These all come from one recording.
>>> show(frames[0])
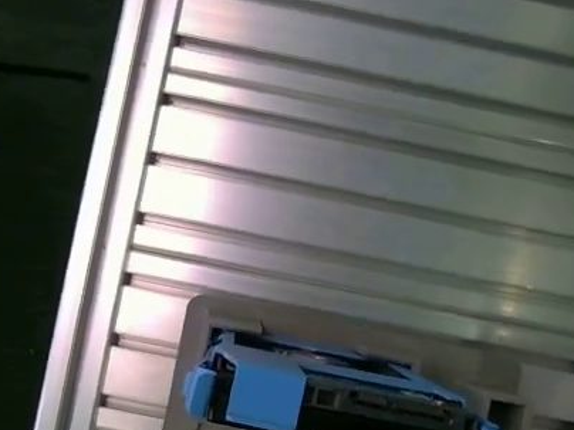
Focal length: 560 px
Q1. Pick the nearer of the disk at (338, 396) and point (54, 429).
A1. The disk at (338, 396) is closest.

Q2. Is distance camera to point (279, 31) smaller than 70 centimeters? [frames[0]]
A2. Yes.

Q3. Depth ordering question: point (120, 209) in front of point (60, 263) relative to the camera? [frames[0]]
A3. Yes.

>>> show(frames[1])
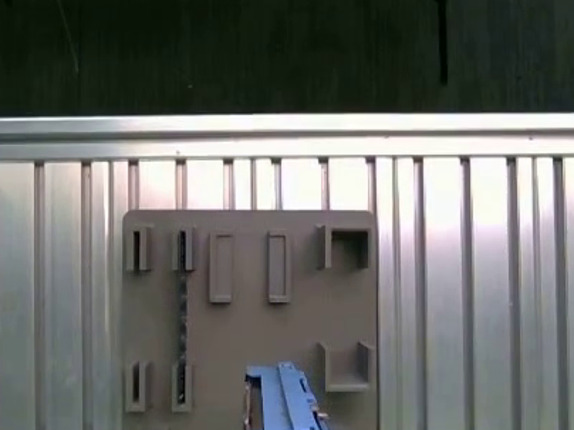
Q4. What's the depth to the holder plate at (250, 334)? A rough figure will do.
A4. The camera is 45 centimeters from the holder plate at (250, 334).

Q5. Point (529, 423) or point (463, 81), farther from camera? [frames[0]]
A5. Point (463, 81) is more distant.

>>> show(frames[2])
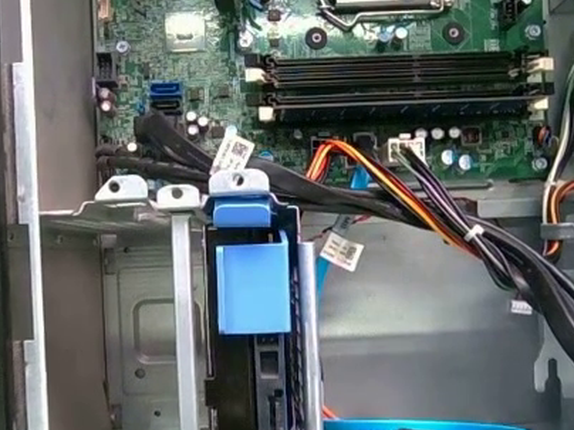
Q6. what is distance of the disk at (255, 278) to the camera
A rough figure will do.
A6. The depth is 16 centimeters.

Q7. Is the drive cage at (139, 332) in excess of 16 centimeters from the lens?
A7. Yes.

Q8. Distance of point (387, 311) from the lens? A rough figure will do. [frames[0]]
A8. The camera is 36 centimeters from point (387, 311).

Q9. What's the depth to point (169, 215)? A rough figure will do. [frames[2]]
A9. About 17 centimeters from the camera.

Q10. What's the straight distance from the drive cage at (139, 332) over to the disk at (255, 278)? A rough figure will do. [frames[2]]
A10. About 17 centimeters, straight-line.

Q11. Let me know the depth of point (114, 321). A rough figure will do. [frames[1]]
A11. It's roughly 45 centimeters from the lens.

